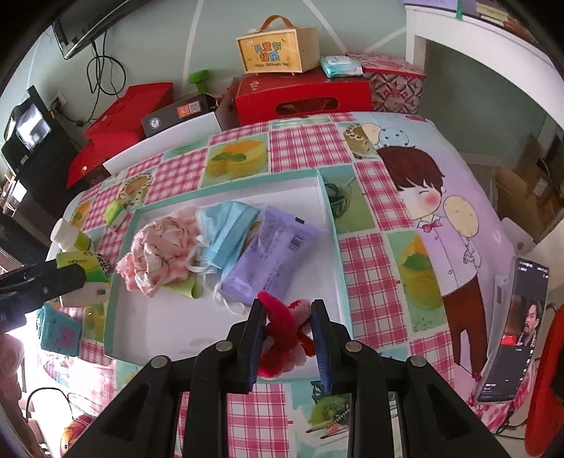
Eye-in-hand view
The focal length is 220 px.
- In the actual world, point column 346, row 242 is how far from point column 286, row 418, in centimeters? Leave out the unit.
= 19.0
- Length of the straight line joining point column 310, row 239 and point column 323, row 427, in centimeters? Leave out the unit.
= 17.9
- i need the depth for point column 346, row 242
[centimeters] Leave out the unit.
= 22.9
